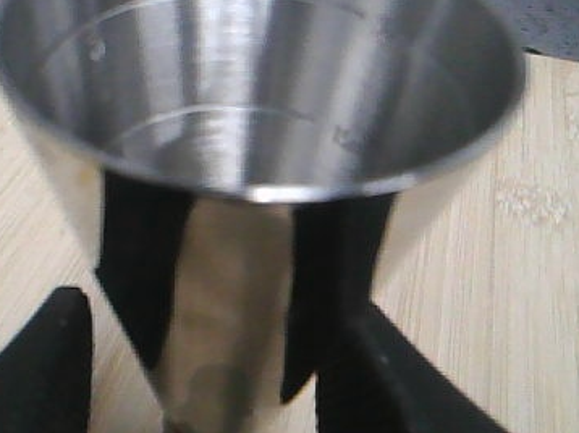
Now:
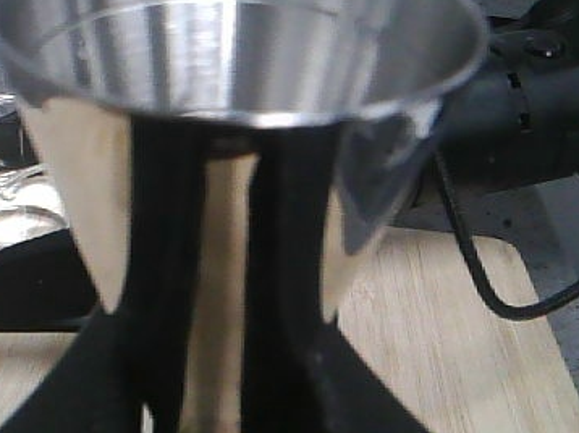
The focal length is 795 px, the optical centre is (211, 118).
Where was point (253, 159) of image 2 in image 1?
moved
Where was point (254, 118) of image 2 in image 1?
moved
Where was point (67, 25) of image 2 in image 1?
moved
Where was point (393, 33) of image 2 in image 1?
moved
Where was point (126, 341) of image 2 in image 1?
on the gripper
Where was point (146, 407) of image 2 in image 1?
on the gripper
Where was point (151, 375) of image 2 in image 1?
on the gripper
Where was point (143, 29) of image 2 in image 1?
moved
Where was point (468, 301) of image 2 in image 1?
out of view
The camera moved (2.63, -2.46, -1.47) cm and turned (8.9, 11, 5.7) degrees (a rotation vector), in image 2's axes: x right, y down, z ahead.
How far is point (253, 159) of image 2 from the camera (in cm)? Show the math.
Match in image 1: it moved, so can't triangulate
Depth by eye ≈ 6.2 cm
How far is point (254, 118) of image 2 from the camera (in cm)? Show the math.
Match in image 1: it moved, so can't triangulate
Depth by eye ≈ 6.1 cm
